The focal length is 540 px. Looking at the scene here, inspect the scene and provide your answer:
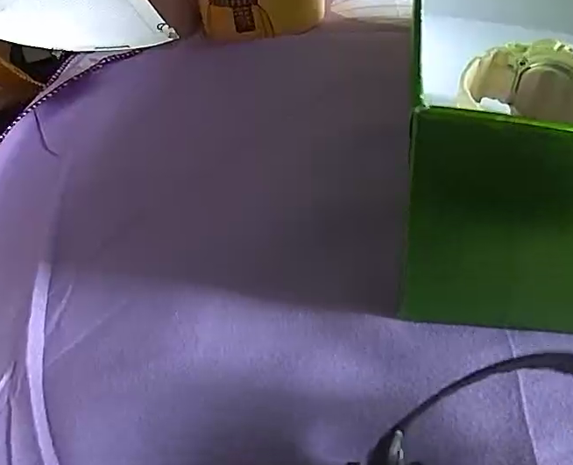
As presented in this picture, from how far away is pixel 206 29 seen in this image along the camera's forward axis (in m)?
0.28

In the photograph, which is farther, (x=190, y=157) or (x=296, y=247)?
(x=190, y=157)

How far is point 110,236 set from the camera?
0.19 metres

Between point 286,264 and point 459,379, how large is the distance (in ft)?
0.21

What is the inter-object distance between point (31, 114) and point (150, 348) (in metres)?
0.17

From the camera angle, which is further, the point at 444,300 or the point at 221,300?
the point at 221,300

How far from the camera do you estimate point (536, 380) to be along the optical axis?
131 mm

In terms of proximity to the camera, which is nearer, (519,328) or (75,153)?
(519,328)

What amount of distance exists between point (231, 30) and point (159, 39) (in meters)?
0.05

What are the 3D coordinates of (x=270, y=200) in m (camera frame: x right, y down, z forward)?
(-0.006, -0.011, 0.188)

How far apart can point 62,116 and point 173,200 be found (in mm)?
101

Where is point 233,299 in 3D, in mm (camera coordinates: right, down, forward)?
(-16, 20, 161)

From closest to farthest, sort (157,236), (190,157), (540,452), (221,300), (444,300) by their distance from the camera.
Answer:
1. (540,452)
2. (444,300)
3. (221,300)
4. (157,236)
5. (190,157)

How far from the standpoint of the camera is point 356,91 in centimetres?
23.1

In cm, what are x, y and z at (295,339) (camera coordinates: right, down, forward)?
(0.2, 3.0, 14.9)

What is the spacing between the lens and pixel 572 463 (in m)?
0.11

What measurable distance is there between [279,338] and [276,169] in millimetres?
72

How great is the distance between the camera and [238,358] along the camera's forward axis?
0.483 ft

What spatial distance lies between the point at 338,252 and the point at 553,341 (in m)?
0.07

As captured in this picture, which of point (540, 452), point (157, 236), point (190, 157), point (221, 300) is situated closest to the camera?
point (540, 452)

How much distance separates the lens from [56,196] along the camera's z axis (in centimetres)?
20.7

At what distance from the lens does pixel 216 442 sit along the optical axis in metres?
0.13

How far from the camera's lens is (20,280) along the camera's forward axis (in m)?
0.18
